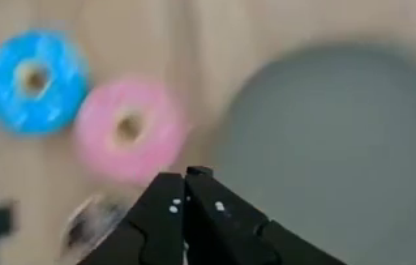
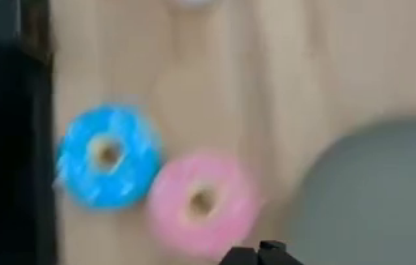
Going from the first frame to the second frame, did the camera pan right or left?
left
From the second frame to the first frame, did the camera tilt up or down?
down
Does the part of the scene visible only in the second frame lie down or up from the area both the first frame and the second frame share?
up
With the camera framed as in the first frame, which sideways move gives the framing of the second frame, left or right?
left
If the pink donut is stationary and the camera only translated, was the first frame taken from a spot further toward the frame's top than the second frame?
no
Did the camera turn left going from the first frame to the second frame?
yes
